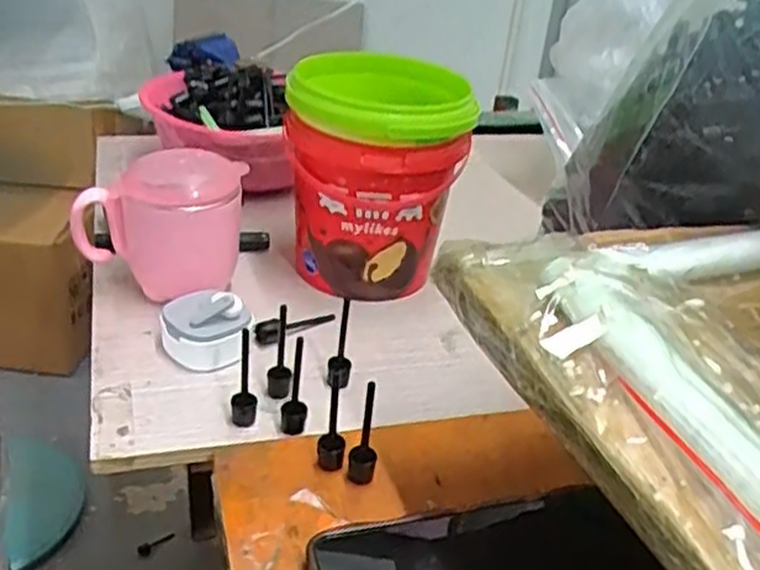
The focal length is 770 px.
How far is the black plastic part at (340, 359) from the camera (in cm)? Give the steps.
Edge pixels: (344, 298), (343, 388)
Physical size ≈ 5.6 cm
Apparent size = √((344 - 343)² + (388 - 298)²) = 90 px
Distance = focal length × physical size / apparent size = 770 × 5.6 / 90 = 47.9 cm
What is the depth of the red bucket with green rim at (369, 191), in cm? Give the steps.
Edge pixels: (378, 53), (378, 302)
Physical size ≈ 19.0 cm
Apparent size = 302 - 53 = 249 px
Distance = focal length × physical size / apparent size = 770 × 19.0 / 249 = 58.8 cm
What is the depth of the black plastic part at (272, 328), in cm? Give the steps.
Edge pixels: (254, 337), (334, 314)
Physical size ≈ 5.8 cm
Apparent size = √((334 - 254)² + (337 - 314)²) = 83 px
Distance = focal length × physical size / apparent size = 770 × 5.8 / 83 = 53.8 cm
